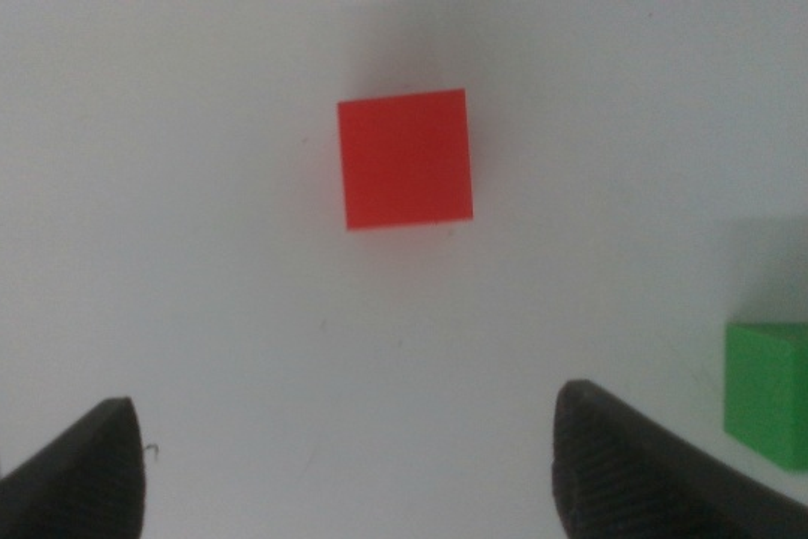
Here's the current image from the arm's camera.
how much do i slide the jaws over and up or down so they're lined up on the red cube at (406,148)
(in mm) Answer in JSON. Count right and up as positive.

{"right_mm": 24, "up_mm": 25}

Quick one: lateral offset from the jaws to the green cube at (768,346), in mm? Answer in JSON. Count right as positive.

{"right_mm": 172}

Guess how far the green cube at (768,346) is from the lens. (in mm) Answer in JSON.

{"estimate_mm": 274}

What is the projected distance from the fingertips to the red cube at (406,148) along the approach direction, in mm? Answer in JSON.

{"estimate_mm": 145}

